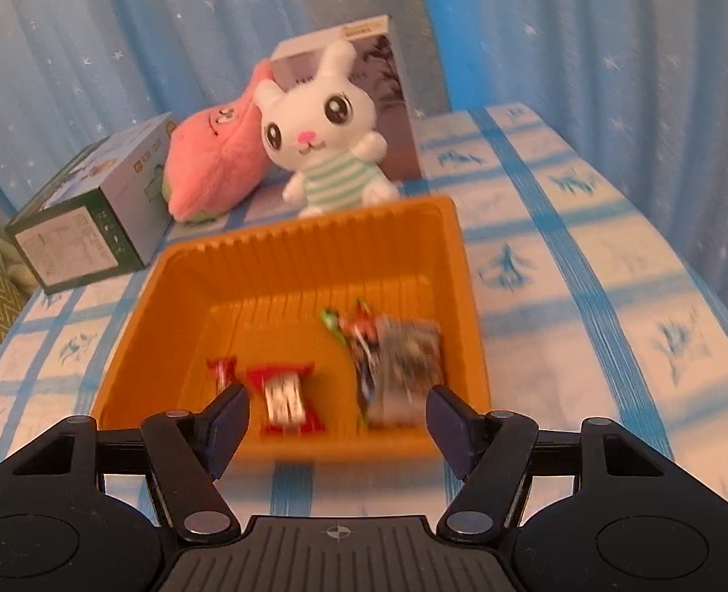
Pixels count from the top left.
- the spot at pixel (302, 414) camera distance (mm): 291
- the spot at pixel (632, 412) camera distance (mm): 256
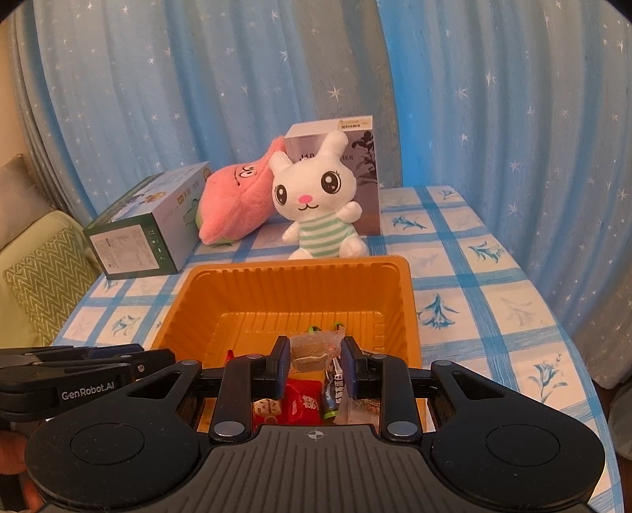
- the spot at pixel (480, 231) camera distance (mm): 449
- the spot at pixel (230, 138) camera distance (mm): 704
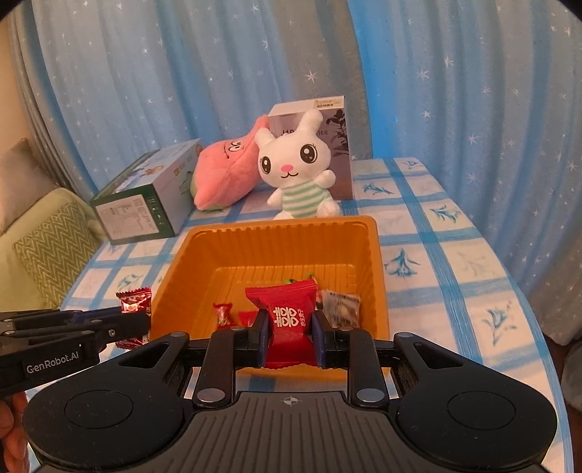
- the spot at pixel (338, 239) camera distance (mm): 365
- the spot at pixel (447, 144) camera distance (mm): 560
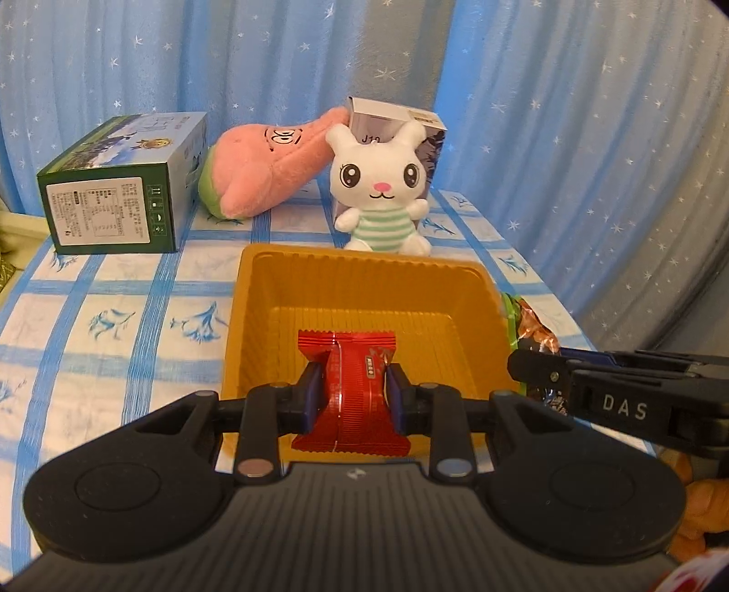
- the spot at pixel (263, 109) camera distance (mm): 630
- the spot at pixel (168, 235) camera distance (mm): 386
